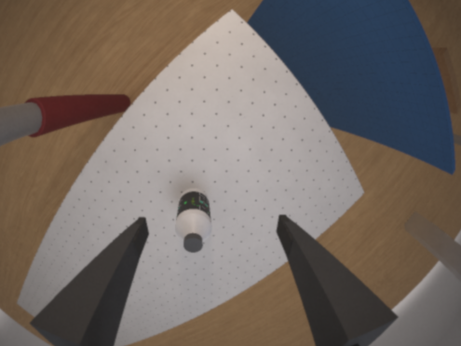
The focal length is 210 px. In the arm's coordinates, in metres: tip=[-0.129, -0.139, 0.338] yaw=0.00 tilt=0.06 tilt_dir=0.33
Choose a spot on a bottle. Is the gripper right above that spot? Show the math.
Bottle: at (193, 219)
Spot straight below the gripper: (203, 146)
Error right in the picture ≈ -0.023 m
Error up in the picture ≈ -0.093 m
Picture right, in the arm's axes = (cos(yaw), sin(yaw)) = (cos(0.00), sin(0.00)) = (1.000, 0.000)
Picture up, in the arm's axes = (-sin(yaw), cos(yaw)) = (0.000, 1.000)
Move = error right * picture right + error up * picture up = -0.023 * (1.000, 0.000) + (-0.093) * (0.000, 1.000) = (-0.023, -0.093) m
New position = tip + move = (-0.129, -0.139) + (-0.023, -0.093) = (-0.152, -0.232) m
Length of the move = sqrt((-0.023)^2 + (-0.093)^2) = 0.096 m
Lined up (within 0.02 m)? 0.096 >= 0.02, so no
